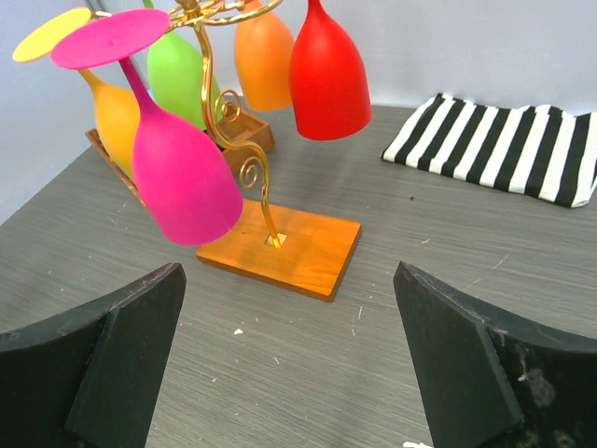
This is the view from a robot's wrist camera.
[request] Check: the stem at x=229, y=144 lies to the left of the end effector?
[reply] Yes.
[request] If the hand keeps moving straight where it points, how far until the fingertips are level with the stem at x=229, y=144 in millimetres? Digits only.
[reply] 229
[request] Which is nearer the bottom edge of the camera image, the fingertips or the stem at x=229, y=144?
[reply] The fingertips.
